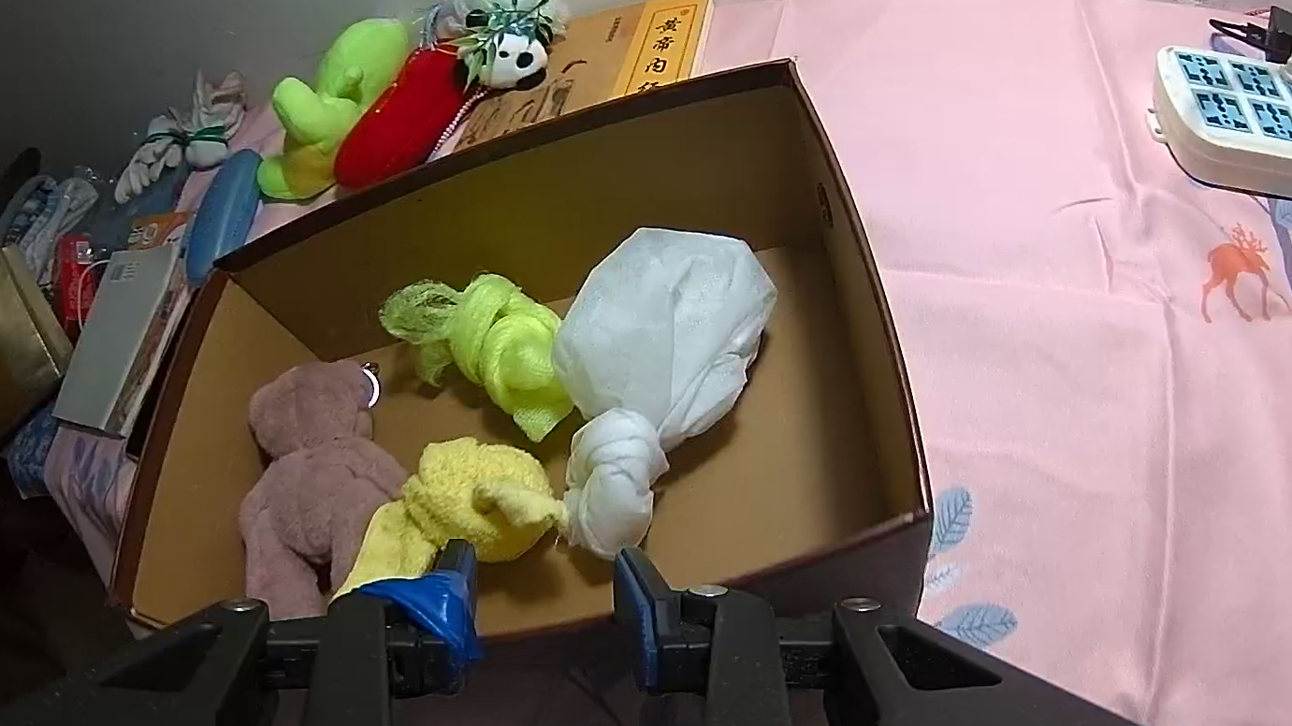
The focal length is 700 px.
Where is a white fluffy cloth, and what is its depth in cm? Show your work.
Pixel: (658, 339)
Endpoints: (566, 505), (720, 235)
Apparent size = √((720 − 566)² + (505 − 235)²) = 311 px
Physical size ≈ 13.3 cm
Depth = focal length × physical size / apparent size = 700 × 13.3 / 311 = 29.9 cm
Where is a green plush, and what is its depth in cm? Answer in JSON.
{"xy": [367, 55], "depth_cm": 56.2}
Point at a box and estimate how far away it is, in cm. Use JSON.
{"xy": [804, 499], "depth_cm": 27.4}
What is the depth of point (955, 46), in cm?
36.5
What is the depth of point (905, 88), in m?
0.366
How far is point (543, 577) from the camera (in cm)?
30.4
